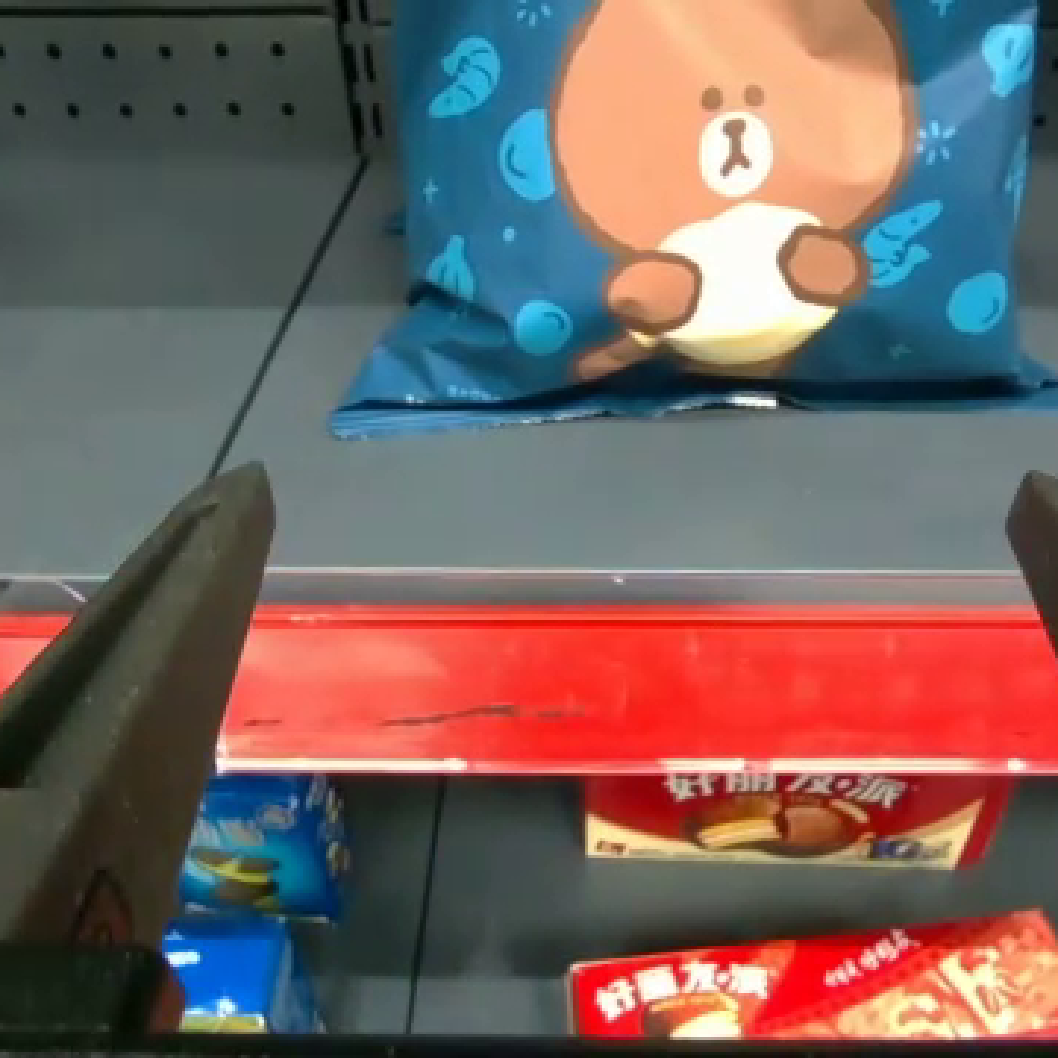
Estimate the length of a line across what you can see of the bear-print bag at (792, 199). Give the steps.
Physical size ≈ 17.2 cm
Endpoints: (406, 217), (1022, 189)
Size in the image = √((1022 − 406)² + (217 − 189)²) = 617 px
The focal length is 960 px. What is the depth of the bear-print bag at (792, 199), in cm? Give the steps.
Distance = focal length × physical size / size in the image = 960 × 17.2 / 617 = 26.8 cm
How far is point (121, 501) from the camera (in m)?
0.254
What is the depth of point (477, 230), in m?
0.264
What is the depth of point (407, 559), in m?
0.237
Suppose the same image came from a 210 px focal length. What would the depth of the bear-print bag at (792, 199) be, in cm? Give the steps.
Distance = focal length × physical size / size in the image = 210 × 17.2 / 617 = 5.9 cm
